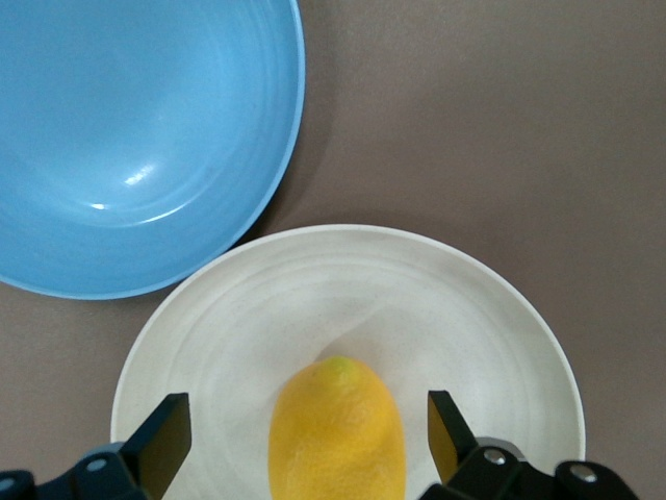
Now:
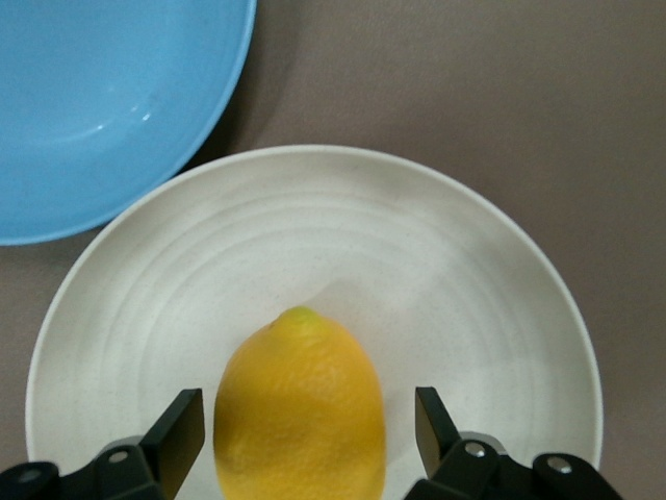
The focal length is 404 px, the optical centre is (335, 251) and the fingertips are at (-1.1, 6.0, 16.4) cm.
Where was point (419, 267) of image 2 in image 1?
[434, 313]
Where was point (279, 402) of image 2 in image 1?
[323, 438]
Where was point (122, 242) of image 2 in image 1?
[187, 296]
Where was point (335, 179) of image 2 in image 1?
[365, 245]
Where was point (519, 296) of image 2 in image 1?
[518, 340]
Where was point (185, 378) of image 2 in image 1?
[234, 402]
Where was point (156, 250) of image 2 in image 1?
[212, 299]
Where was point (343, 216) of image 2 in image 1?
[371, 271]
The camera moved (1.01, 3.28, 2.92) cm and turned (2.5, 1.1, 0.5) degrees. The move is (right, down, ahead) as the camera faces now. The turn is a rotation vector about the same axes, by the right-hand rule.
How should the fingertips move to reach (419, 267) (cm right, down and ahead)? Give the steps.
Same point in image 1: (434, 313)
Lens distortion: small
With the camera's turn undone = (434, 313) rotated by (-2.5, -1.1, -0.5) degrees = (427, 330)
Parallax in y = 330 - 267 = 63 px
Pixels from centre = 330 - 251 = 79 px
Depth = (focal length * move down - pixels from centre * move ahead) / parallax = (404 * 3.28 - 79 * 2.92) / 63 = (1325.12 - 230.68) / 63 = 1094.44 / 63 = 17.4 cm
Right of the camera = (x - centre x) * depth / focal length = (419 - 335) * 17.4 / 404 = 3.6 cm
Down from the camera = (y - centre y) * depth / focal length = (267 - 251) * 17.4 / 404 = 0.7 cm
From the fingertips = (right, down, depth) - fingertips = (3.6, 0.7, 17.4) - (-1.1, 6.0, 16.4) = (4.7, -5.3, 1.0) cm
If I closed now, would that point be between the fingertips? no
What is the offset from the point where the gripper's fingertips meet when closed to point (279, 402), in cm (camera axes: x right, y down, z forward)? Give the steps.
Same point in image 1: (323, 438)
Lens distortion: small
With the camera's turn undone = (323, 438) rotated by (-2.5, -1.1, -0.5) degrees = (317, 460)
Parallax in y = 460 - 402 = 58 px
Pixels from centre = 460 - 251 = 209 px
Depth = (focal length * move down - pixels from centre * move ahead) / parallax = (404 * 3.28 - 209 * 2.92) / 58 = (1325.12 - 610.28) / 58 = 714.84 / 58 = 12.3 cm
Right of the camera = (x - centre x) * depth / focal length = (279 - 335) * 12.3 / 404 = -1.7 cm
Down from the camera = (y - centre y) * depth / focal length = (402 - 251) * 12.3 / 404 = 4.6 cm
From the fingertips = (right, down, depth) - fingertips = (-1.7, 4.6, 12.3) - (-1.1, 6.0, 16.4) = (-0.6, -1.4, -4.1) cm
If I closed now, would that point be between the fingertips? maybe
